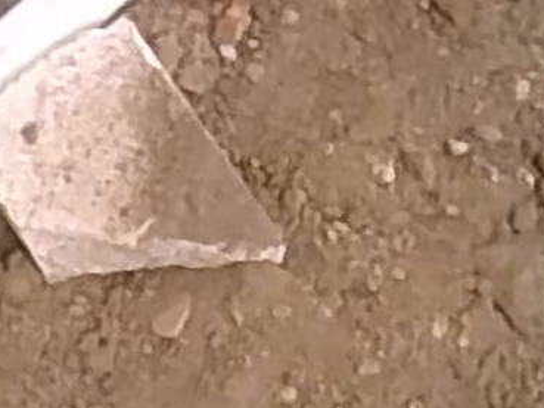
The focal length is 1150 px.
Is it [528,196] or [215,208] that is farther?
[528,196]

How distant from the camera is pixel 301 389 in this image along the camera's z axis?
1053 millimetres

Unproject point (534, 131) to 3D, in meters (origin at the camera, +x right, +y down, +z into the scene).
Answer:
(0.258, -0.072, 1.181)

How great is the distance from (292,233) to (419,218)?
0.12m

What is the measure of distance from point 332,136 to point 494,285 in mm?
206

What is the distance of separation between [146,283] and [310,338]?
6.45 inches

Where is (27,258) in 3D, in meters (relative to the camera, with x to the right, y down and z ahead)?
(-0.224, 0.051, 1.039)

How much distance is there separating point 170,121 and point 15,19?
193 mm

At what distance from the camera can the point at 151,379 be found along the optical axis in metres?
1.06

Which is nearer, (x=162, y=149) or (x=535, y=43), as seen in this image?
(x=162, y=149)

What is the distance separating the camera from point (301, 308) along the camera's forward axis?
1.05 m

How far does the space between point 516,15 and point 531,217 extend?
0.727ft

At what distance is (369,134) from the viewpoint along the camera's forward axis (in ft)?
3.73

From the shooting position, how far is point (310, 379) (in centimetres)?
105.3

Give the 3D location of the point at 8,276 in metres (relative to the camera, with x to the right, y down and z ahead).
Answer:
(-0.244, 0.067, 1.045)

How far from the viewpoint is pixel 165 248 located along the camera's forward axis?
3.355 feet

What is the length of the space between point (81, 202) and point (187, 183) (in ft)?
0.32

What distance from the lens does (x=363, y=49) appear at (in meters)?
1.15

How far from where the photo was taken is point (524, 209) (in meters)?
1.16

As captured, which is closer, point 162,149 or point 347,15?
point 162,149

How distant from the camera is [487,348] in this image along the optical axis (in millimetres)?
1093
